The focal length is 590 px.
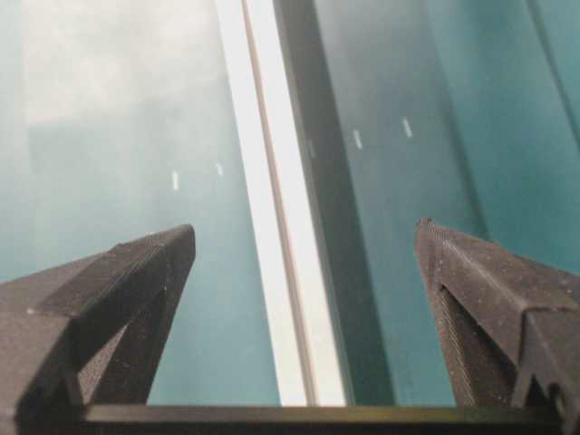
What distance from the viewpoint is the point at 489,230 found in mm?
324

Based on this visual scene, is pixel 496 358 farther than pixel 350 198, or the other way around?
pixel 350 198

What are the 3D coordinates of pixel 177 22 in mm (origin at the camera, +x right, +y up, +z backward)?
(-74, 139, -400)

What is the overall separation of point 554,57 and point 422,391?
206mm

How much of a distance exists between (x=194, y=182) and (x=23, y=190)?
0.117 m

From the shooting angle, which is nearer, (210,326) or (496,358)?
(496,358)

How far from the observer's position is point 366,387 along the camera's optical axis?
1.029 ft

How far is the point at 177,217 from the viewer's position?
0.359 metres

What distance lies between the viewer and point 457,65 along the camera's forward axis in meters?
0.353

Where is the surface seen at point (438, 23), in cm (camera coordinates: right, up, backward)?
(9.4, 12.5, -36.3)

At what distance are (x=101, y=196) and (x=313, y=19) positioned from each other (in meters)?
0.177

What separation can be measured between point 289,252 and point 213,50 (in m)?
0.169

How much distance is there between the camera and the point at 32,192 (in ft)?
1.255

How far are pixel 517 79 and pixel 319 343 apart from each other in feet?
0.643

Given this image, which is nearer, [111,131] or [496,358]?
[496,358]

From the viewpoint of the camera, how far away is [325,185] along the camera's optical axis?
348 millimetres

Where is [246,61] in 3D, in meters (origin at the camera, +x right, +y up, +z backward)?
(-0.022, 0.089, -0.319)

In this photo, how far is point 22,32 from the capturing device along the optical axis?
1.386 feet

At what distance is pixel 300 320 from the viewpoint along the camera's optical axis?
0.926ft

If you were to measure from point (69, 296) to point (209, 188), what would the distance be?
27.0 centimetres

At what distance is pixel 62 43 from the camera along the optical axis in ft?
1.355
